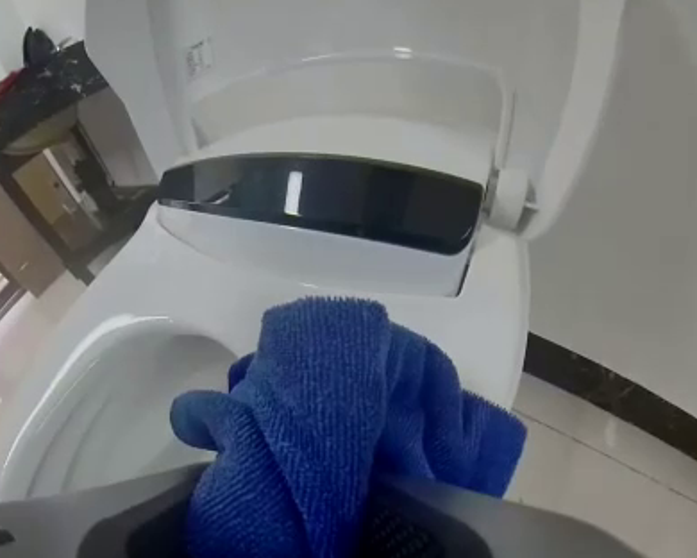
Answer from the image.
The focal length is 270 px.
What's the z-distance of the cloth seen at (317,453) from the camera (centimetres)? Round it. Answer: roughly 7 centimetres
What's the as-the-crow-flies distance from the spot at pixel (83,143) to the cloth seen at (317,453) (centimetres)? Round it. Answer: roughly 173 centimetres
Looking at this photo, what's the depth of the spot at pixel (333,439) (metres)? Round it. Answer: roughly 0.08 metres
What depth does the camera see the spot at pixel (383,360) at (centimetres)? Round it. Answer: roughly 10 centimetres
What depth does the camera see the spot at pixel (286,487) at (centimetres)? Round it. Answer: roughly 7 centimetres
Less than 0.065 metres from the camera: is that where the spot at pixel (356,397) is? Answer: no
